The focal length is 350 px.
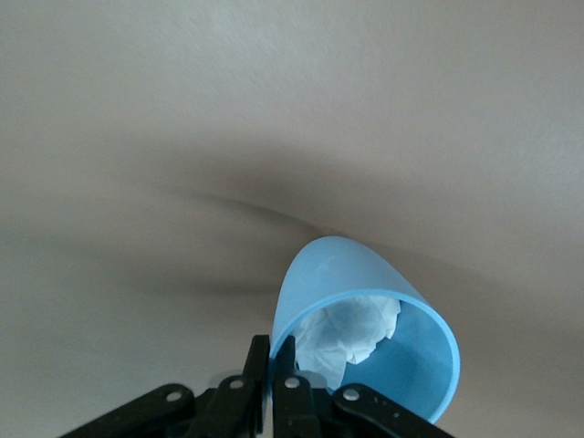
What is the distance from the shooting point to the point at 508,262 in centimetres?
27.7

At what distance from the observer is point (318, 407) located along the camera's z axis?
0.368 ft

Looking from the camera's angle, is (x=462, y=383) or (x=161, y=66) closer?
(x=161, y=66)

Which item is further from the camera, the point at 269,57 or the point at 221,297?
the point at 221,297

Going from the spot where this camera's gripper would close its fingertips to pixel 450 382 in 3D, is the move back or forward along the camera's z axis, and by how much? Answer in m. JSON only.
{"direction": "back", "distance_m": 0.024}

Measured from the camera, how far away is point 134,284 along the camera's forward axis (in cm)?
25.8

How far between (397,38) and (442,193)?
109 mm

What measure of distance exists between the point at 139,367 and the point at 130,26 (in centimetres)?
24.6

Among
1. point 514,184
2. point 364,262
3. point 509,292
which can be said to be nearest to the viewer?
point 364,262

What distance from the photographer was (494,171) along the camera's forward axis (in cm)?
25.1

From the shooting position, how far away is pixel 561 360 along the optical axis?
1.040 ft

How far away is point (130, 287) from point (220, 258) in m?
0.07

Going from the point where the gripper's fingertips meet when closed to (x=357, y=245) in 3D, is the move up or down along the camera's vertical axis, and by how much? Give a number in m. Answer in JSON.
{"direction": "up", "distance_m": 0.047}

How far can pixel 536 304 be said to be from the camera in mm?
293

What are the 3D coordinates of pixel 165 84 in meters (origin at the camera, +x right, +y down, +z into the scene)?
(-0.079, -0.085, 0.215)

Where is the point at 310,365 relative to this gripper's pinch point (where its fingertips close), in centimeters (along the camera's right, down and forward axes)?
(1.9, 1.5, 2.6)

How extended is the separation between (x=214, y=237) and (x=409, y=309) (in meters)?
0.14

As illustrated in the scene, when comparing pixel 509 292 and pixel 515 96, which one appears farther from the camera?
pixel 509 292

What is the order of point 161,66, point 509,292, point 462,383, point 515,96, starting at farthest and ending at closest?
1. point 462,383
2. point 509,292
3. point 515,96
4. point 161,66

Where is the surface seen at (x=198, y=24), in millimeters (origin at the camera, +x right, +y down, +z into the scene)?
(-57, -117, 206)

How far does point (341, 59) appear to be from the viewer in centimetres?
21.9

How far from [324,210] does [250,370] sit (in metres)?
0.14

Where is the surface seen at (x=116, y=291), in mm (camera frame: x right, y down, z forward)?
(-132, 51, 259)

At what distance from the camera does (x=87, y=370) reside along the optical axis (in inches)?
11.04

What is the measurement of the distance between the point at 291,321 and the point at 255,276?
135mm

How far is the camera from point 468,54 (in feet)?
0.73

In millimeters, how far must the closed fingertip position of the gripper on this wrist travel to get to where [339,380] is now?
48
